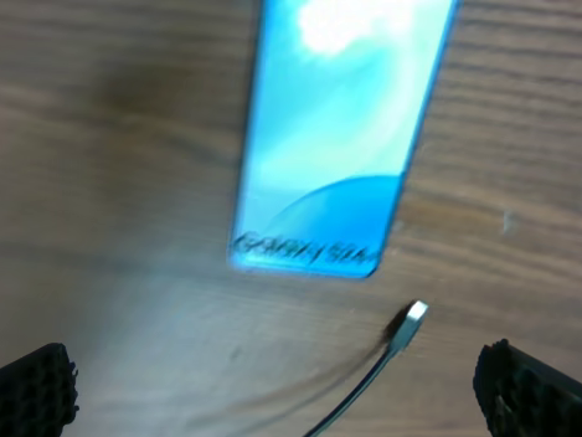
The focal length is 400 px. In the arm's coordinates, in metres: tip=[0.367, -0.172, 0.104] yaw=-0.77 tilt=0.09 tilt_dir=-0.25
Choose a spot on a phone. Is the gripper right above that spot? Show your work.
Phone: at (346, 60)
Where the gripper would land: (248, 210)
Offset right in the picture ≈ 0.040 m
Offset up in the picture ≈ 0.065 m
Picture right, in the arm's axes = (cos(yaw), sin(yaw)) = (cos(-0.77), sin(-0.77)) = (0.718, -0.696)
Picture up, in the arm's axes = (-sin(yaw), cos(yaw)) = (0.696, 0.718)
Move = offset right × picture right + offset up × picture up = 0.040 × (0.718, -0.696) + 0.065 × (0.696, 0.718) = (0.074, 0.019) m
Target = tip + move = (0.367, -0.172) + (0.074, 0.019) = (0.441, -0.153) m
Length of the move = √(0.074² + 0.019²) = 0.076 m
Lined up (within 0.02 m)? 0.076 ≥ 0.02, so no
